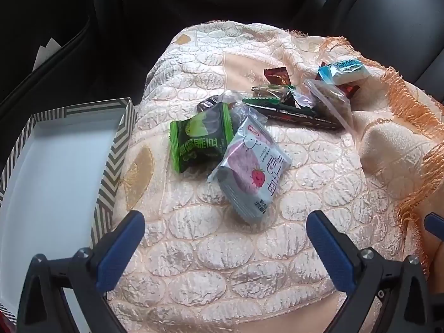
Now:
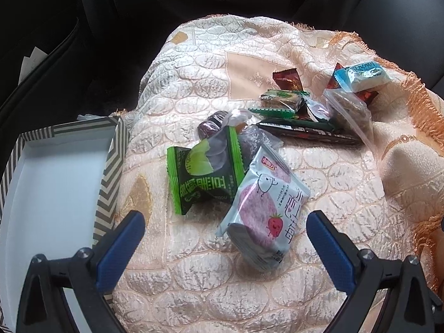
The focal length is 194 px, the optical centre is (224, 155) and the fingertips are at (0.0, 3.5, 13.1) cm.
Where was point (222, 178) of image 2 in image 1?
[214, 140]
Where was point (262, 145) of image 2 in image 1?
[248, 116]
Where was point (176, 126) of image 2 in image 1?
[178, 108]
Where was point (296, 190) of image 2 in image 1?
[278, 154]
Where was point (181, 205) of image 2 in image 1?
[180, 163]
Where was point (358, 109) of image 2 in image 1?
[337, 97]
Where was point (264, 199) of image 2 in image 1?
[249, 154]
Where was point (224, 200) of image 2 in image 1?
[216, 159]
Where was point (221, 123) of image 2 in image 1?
[216, 102]
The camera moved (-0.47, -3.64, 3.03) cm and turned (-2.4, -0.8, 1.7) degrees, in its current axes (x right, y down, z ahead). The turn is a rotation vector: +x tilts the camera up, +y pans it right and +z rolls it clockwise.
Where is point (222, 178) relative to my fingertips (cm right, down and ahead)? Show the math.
Same point in image 1: (214, 140)
Lens distortion: small
With the camera's turn undone = (214, 140) rotated by (2.4, 0.8, -1.7) degrees = (216, 132)
Disparity in y = 132 - 178 = -46 px
Pixels from centre = 132 - 155 = -23 px
Depth = (focal length × move down - pixels from centre × move ahead) / disparity = (194 × (-3.64) - (-23) × 3.03) / (-46) = (-706.16 - (-69.69)) / (-46) = -636.47 / (-46) = 13.8 cm
Right of the camera = (x - centre x) × depth / focal length = (222 - 224) × 13.8 / 194 = -0.1 cm
Down from the camera = (y - centre y) × depth / focal length = (178 - 155) × 13.8 / 194 = 1.6 cm
Offset = (right, down, depth) - fingertips = (-0.1, 1.6, 13.8) - (0.0, 3.5, 13.1) = (-0.1, -1.9, 0.7) cm
Would the fingertips close on that exact spot? maybe
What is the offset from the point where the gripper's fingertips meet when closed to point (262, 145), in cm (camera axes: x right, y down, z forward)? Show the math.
Same point in image 1: (248, 116)
Lens distortion: small
With the camera's turn undone = (248, 116) rotated by (2.4, 0.8, -1.7) degrees = (250, 107)
Disparity in y = 107 - 145 = -38 px
Pixels from centre = 107 - 155 = -48 px
Depth = (focal length × move down - pixels from centre × move ahead) / disparity = (194 × (-3.64) - (-48) × 3.03) / (-38) = (-706.16 - (-145.44)) / (-38) = -560.72 / (-38) = 14.8 cm
Right of the camera = (x - centre x) × depth / focal length = (262 - 224) × 14.8 / 194 = 2.9 cm
Down from the camera = (y - centre y) × depth / focal length = (145 - 155) × 14.8 / 194 = -0.8 cm
Offset = (right, down, depth) - fingertips = (2.9, -0.8, 14.8) - (0.0, 3.5, 13.1) = (2.9, -4.3, 1.7) cm
Would the fingertips close on that exact spot? no
